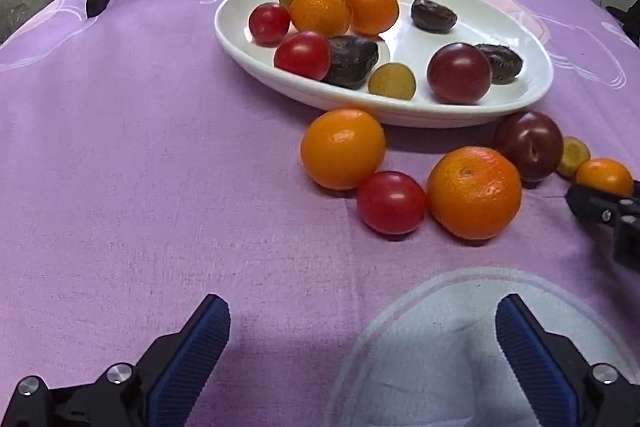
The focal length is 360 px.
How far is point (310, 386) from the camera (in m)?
0.12
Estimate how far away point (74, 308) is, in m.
0.12
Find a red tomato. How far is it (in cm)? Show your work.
Position in the image: (391, 199)
Opposite edges: (356, 203), (427, 203)
Apparent size = 427 - 356 = 71 px
True size: about 3.0 cm
Depth = focal length * true size / apparent size = 360 * 3.0 / 71 = 15.2 cm
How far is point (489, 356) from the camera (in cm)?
13.2
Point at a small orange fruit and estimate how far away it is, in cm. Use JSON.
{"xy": [476, 191], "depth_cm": 14.7}
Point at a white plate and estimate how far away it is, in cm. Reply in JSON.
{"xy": [482, 24], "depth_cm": 30.1}
